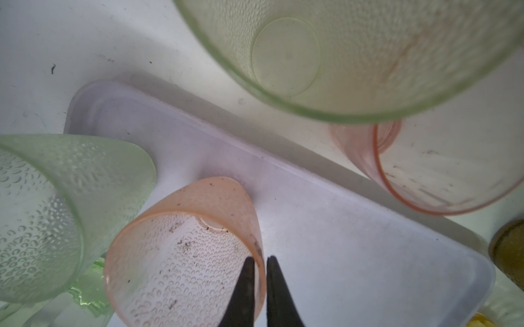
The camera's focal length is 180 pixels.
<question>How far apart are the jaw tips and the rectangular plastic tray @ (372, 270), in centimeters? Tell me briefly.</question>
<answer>About 14.0 cm.</answer>
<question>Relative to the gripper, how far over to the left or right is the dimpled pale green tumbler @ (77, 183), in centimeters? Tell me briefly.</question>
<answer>Around 7.9 cm left.</answer>
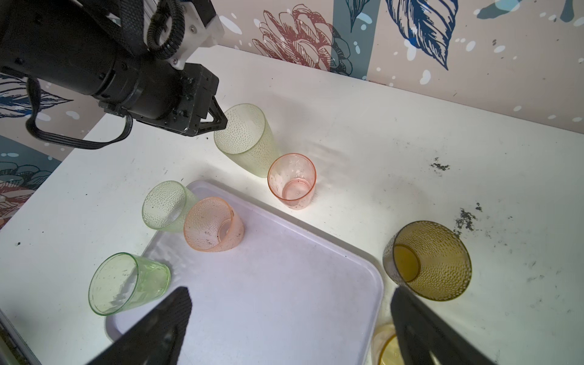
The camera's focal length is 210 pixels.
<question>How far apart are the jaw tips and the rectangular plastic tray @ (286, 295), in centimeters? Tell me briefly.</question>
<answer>About 24.7 cm.</answer>
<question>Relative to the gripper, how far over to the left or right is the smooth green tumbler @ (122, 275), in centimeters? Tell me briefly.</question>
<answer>Around 26.9 cm left.</answer>
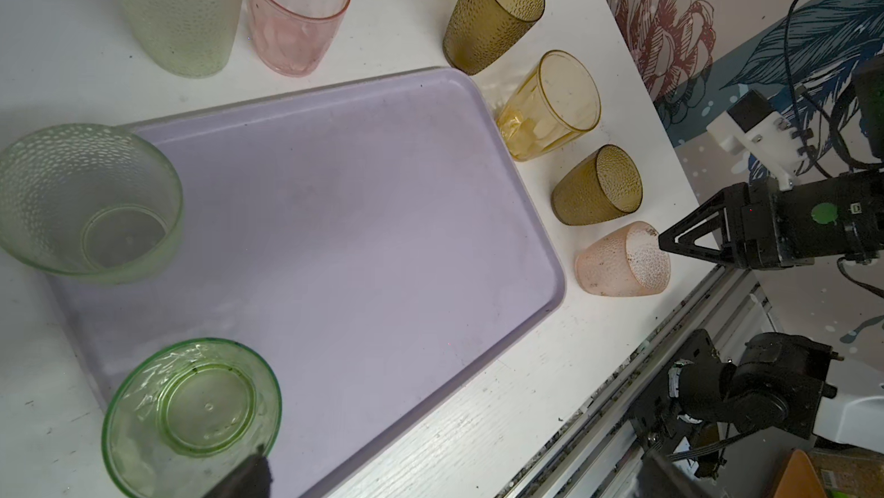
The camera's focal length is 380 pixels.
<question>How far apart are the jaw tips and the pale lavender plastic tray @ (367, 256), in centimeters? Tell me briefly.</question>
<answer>About 24.9 cm.</answer>
